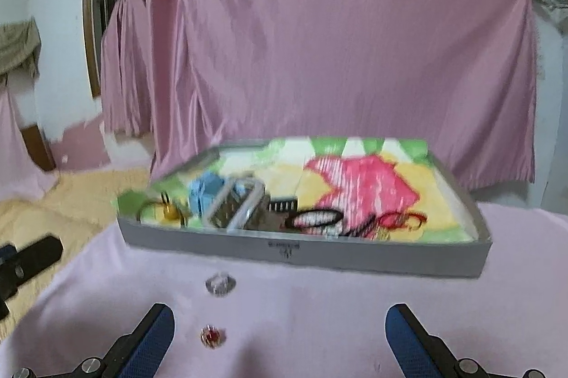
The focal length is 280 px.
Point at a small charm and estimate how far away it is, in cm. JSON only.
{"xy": [220, 284], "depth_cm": 21.1}
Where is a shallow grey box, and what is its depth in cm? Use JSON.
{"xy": [462, 259], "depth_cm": 17.6}
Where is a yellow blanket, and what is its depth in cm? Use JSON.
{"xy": [77, 208], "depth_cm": 120.1}
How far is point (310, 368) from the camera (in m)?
0.15
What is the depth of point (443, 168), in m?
0.30
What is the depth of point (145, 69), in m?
1.19
